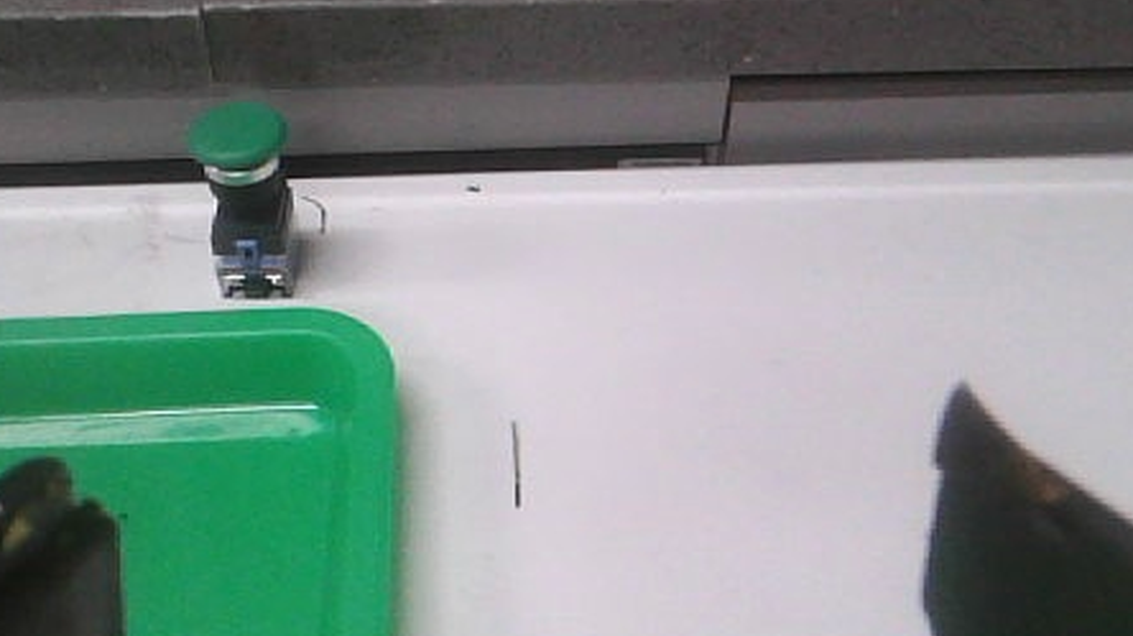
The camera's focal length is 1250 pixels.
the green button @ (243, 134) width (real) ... 3.6 cm
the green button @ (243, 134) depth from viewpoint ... 48.2 cm
